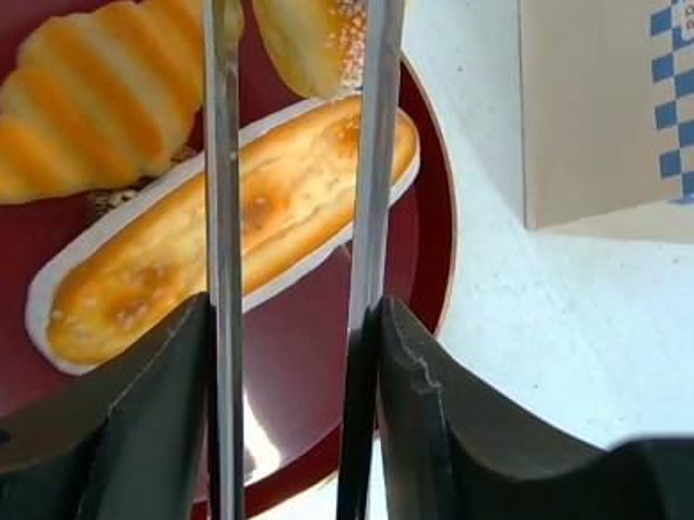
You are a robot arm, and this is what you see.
The croissant at 95,95 — depth? Reply in plain English. I'd say 0.287 m.
the depth at point 344,228? Reply in plain English. About 0.329 m.
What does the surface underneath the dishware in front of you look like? It is a white surface with some small marks and specks on it.
How far from the camera would you say the oblong cream-topped loaf at 287,198 is? Reply in plain English. Roughly 0.317 m from the viewpoint.
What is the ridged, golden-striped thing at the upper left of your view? It looks like a croissant-shaped pastry.
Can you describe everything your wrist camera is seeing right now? My two metal fingers reach over a dark red plate holding an oblong golden pastry in a white wrapper, a ridged golden pastry and part of a bun with white bits on it. The plate rests on a white surface. To the right is part of a beige cardboard-like object with a blue and white checkered pattern.
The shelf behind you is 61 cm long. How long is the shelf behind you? The shelf behind me is 61 cm long.
How far from the camera would you say point 415,230 is? Reply in plain English. It's 0.385 m away.
